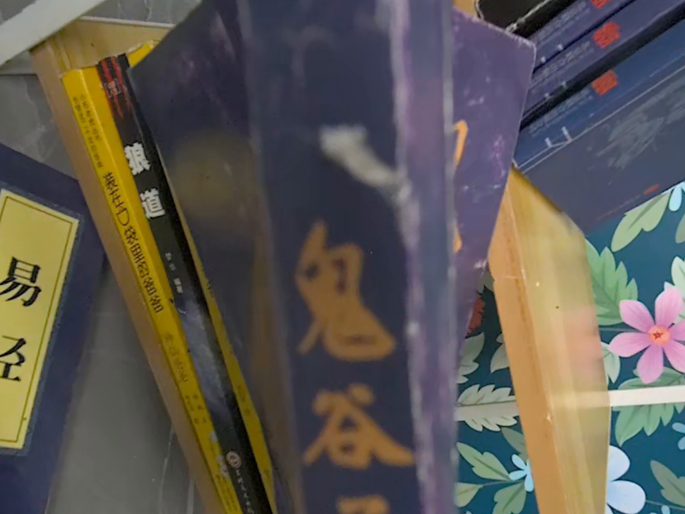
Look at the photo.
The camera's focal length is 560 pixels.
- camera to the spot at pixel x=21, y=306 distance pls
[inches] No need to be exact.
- 9 in
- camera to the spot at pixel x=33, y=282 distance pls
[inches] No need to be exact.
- 9 in
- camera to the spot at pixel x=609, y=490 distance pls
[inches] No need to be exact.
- 18 in
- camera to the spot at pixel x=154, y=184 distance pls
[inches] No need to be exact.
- 10 in
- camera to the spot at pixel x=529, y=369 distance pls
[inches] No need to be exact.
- 7 in
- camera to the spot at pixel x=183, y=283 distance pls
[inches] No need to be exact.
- 10 in
